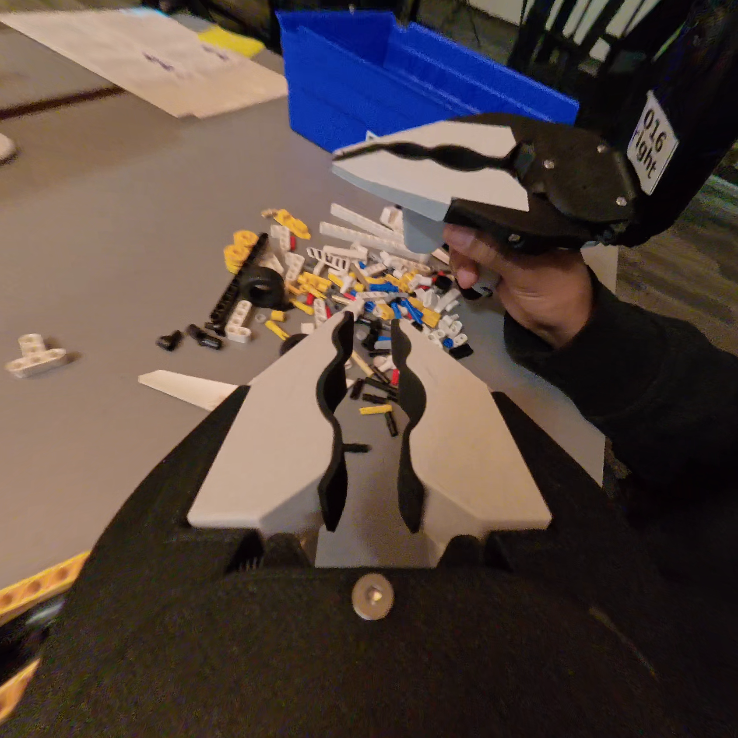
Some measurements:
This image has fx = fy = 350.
distance camera to the surface at (69, 449): 7.4 in.
the surface at (732, 514) distance to camera: 8.5 in.
true distance the surface at (617, 345) to the surface at (69, 449): 12.9 in.
closer to camera (the surface at (699, 367) vs the surface at (455, 420)): The surface at (455, 420).
